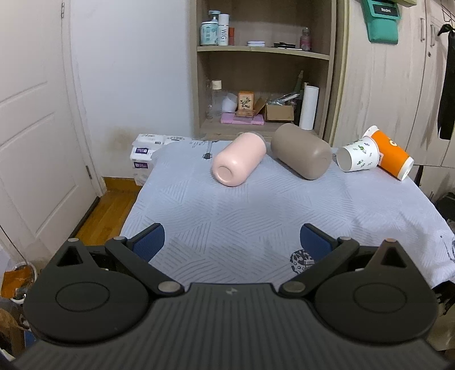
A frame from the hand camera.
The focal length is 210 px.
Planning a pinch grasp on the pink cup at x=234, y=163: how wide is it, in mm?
About 58 millimeters.

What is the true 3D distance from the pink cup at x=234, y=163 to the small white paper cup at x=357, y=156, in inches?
About 9.9 inches.

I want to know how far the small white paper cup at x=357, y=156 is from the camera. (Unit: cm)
About 36.7 centimeters.

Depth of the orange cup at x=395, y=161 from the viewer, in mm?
About 369 millimeters.

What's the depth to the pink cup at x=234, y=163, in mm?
About 322 millimeters.

